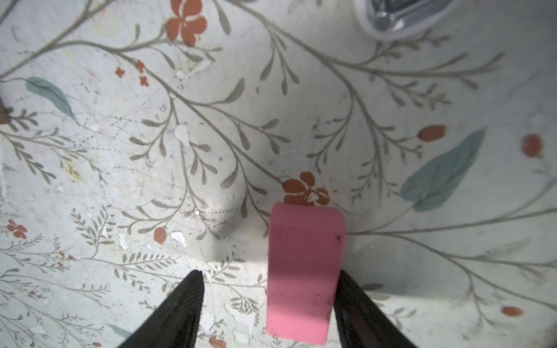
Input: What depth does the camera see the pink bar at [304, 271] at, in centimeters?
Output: approximately 7.8 centimeters
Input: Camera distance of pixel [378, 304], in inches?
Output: approximately 3.8 inches
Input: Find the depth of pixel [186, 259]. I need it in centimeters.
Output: approximately 10.7 centimeters
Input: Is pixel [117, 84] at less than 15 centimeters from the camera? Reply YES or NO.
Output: YES
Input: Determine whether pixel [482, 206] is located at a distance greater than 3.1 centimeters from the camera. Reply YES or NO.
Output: YES
